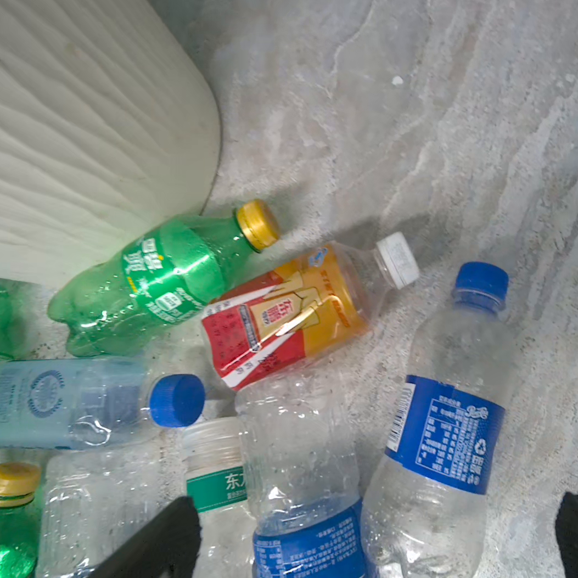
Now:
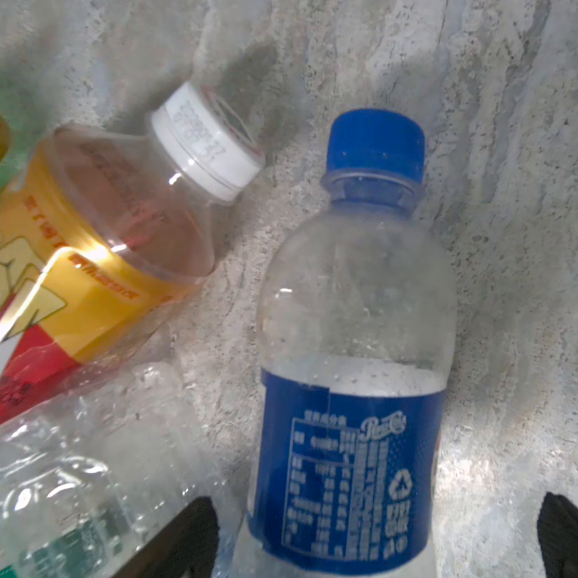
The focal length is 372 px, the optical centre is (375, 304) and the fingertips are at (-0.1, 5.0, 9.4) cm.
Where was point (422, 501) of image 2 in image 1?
[488, 464]
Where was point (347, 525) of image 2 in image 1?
[453, 458]
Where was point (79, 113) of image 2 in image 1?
[309, 226]
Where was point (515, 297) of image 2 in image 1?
[547, 376]
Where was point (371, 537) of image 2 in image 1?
[463, 468]
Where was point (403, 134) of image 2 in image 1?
[500, 277]
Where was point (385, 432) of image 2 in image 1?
[477, 415]
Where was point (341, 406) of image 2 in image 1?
[459, 396]
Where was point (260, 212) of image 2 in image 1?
[401, 298]
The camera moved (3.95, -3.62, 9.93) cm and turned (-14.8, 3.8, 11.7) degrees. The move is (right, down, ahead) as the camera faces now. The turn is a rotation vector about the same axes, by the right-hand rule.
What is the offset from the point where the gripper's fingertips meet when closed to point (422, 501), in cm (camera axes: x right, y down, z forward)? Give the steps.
In image 1: (488, 464)
Lens distortion: small
Corrected for the turn = (488, 464) rotated by (14.8, -3.8, -11.7) degrees = (473, 337)
Shift in y = 337 − 501 = -164 px
Pixels from centre = 337 − 304 = 33 px
Depth = (focal length × move down − pixels from centre × move ahead) / shift = (372 × (-3.62) − 33 × 9.93) / (-164) = (-1346.64 − 327.69) / (-164) = -1674.33 / (-164) = 10.2 cm
Right of the camera ≈ 1.3 cm
Down from the camera ≈ 5.1 cm
Offset = (right, down, depth) − fingertips = (1.3, 5.1, 10.2) − (-0.1, 5.0, 9.4) = (1.4, 0.1, 0.8) cm
Would the fingertips close on that exact spot? maybe
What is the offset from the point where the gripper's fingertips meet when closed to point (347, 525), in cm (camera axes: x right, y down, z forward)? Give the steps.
In image 1: (453, 458)
Lens distortion: small
Corrected for the turn = (453, 458) rotated by (14.8, -3.8, -11.7) degrees = (441, 339)
Shift in y = 339 − 525 = -186 px
Pixels from centre = 339 − 304 = 35 px
Depth = (focal length × move down − pixels from centre × move ahead) / shift = (372 × (-3.62) − 35 × 9.93) / (-186) = (-1346.64 − 347.55) / (-186) = -1694.19 / (-186) = 9.1 cm
Right of the camera ≈ -0.7 cm
Down from the camera ≈ 5.1 cm
Offset = (right, down, depth) − fingertips = (-0.7, 5.1, 9.1) − (-0.1, 5.0, 9.4) = (-0.6, 0.1, -0.3) cm
Would the fingertips close on that exact spot? yes
